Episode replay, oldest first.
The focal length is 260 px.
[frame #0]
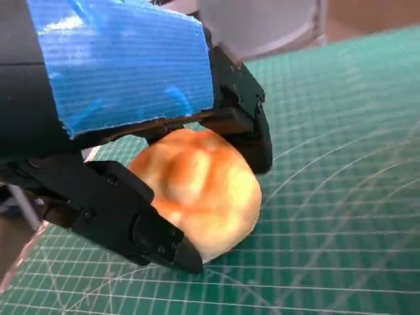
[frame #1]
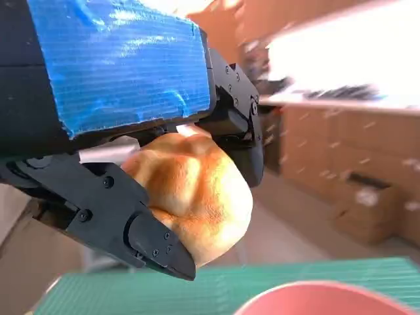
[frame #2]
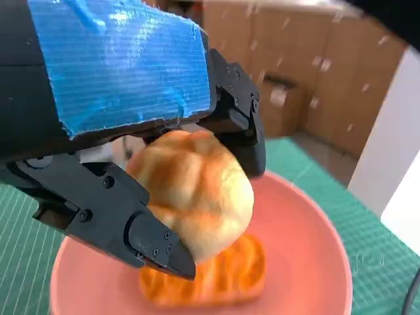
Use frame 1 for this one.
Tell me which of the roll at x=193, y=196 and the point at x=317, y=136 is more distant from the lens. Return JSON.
{"value": "point at x=317, y=136"}
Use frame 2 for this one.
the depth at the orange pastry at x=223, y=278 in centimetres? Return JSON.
{"value_cm": 20.3}
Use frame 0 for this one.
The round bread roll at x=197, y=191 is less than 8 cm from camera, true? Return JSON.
{"value": false}
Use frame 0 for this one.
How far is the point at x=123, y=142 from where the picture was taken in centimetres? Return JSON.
{"value_cm": 27.2}
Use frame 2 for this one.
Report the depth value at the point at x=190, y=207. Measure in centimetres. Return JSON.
{"value_cm": 11.2}
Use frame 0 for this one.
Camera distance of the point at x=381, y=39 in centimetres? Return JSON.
{"value_cm": 26.9}
